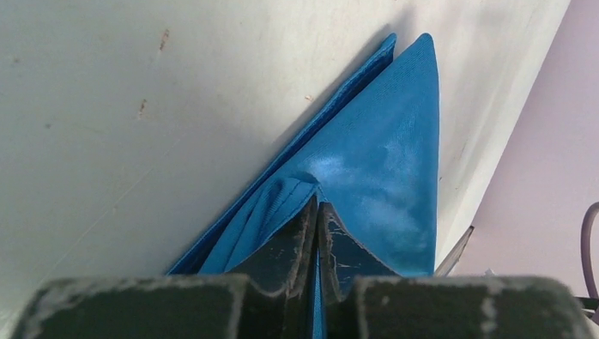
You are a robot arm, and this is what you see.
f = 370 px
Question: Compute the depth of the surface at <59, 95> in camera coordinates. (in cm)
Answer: Roughly 6.8 cm.

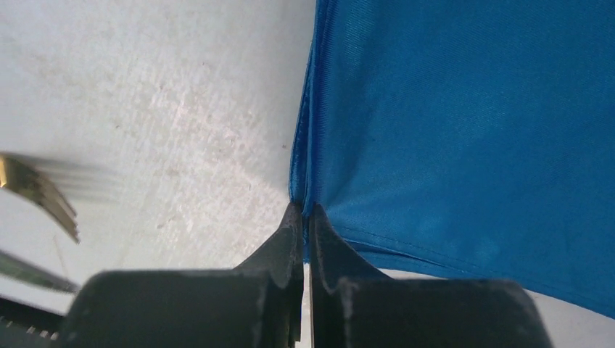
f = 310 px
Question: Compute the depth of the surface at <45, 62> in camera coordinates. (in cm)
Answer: Roughly 12.0 cm.

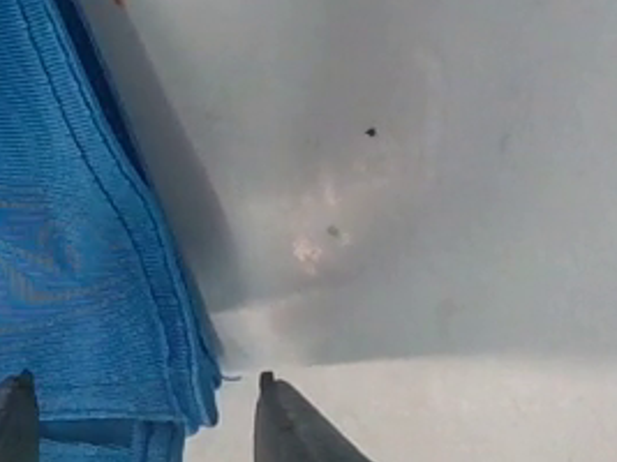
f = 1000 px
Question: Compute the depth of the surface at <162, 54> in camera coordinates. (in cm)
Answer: Roughly 13.5 cm.

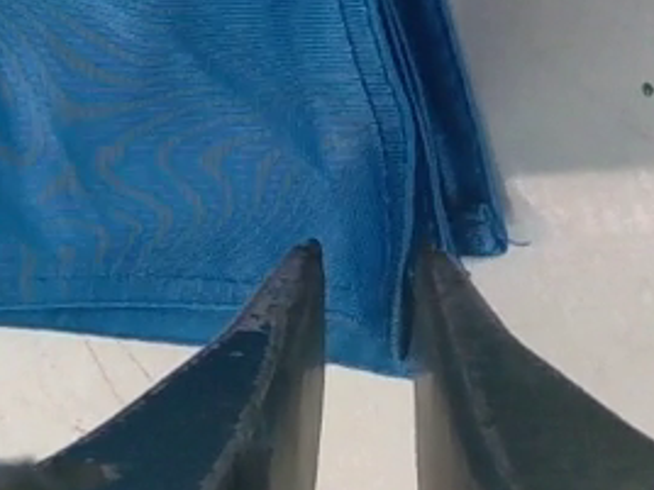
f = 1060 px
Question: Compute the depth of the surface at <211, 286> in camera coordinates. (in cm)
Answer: Roughly 19.9 cm.

